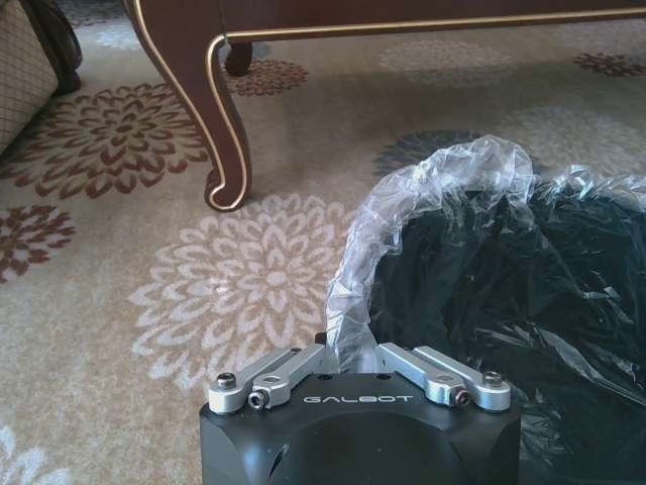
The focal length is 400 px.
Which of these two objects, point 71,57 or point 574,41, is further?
point 574,41

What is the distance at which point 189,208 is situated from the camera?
786 mm

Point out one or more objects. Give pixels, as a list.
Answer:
- liner bag [424,193]

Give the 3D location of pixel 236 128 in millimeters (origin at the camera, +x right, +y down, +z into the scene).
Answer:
(-151, -204, 678)

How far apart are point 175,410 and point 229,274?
23.1 cm

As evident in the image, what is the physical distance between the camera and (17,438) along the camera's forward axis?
47.4 centimetres

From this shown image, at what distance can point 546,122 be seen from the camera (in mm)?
1020

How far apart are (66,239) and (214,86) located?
0.40m

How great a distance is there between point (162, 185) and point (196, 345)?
1.386ft

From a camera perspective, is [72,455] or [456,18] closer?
[72,455]

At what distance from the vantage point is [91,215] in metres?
0.77

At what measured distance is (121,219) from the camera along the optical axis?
765 mm

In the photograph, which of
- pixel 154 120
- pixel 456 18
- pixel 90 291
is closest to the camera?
pixel 456 18

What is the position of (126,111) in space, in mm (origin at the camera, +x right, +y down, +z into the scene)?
(-551, -379, 1099)

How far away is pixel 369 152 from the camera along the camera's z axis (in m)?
0.93

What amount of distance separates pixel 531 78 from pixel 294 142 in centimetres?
81.5

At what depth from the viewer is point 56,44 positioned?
1.09 m

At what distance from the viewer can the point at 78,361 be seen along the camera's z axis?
547 millimetres
